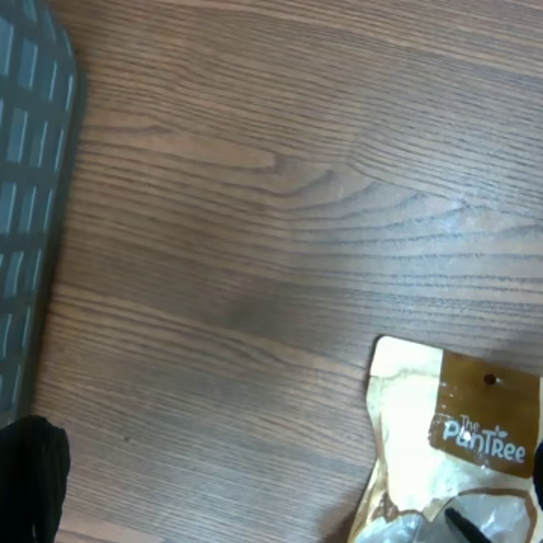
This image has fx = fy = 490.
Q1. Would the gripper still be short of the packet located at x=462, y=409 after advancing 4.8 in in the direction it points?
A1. yes

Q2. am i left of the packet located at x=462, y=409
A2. yes

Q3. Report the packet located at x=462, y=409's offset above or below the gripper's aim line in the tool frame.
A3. 6.1 in down

